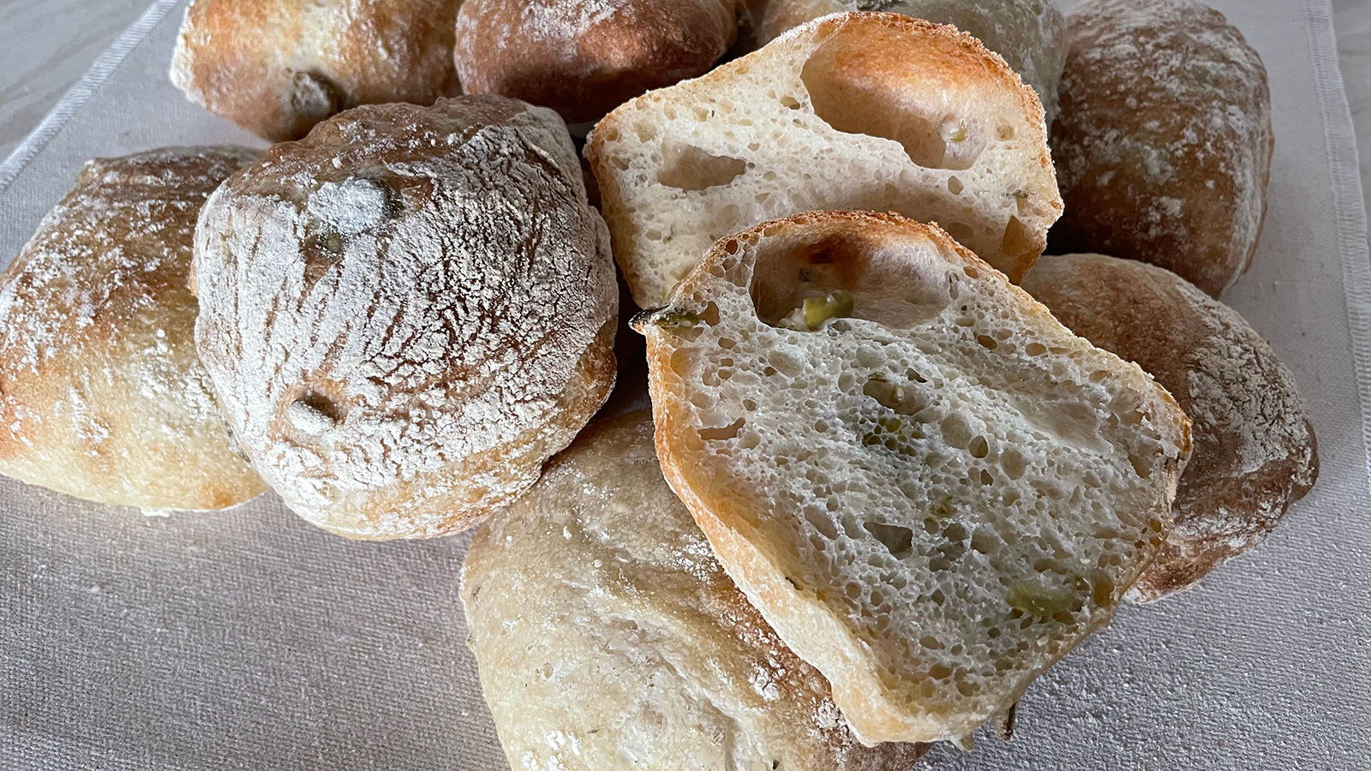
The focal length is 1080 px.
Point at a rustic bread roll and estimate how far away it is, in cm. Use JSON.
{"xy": [907, 464], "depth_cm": 18.1}
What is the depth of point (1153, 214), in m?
0.254
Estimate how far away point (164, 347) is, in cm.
22.9
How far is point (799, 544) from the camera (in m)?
0.173
